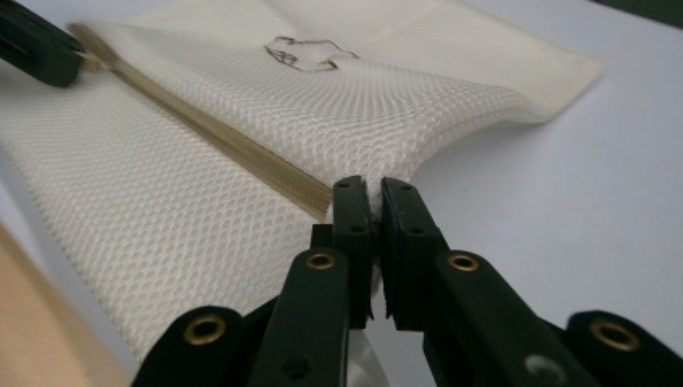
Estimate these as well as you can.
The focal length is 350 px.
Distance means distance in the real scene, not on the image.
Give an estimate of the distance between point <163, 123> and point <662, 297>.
Around 305 millimeters
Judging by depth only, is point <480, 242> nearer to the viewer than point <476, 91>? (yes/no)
No
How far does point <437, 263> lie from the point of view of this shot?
Around 70 millimeters
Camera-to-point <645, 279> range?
Around 202 millimeters
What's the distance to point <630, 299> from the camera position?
Around 195 millimeters
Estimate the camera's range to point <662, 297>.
Around 196 millimeters
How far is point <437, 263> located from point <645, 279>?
Around 208 millimeters
